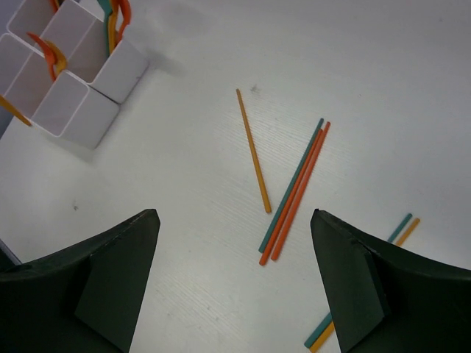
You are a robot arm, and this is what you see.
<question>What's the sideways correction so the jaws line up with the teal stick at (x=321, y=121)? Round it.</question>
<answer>11 cm to the right</answer>
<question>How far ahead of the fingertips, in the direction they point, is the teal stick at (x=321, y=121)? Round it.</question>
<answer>21 cm</answer>
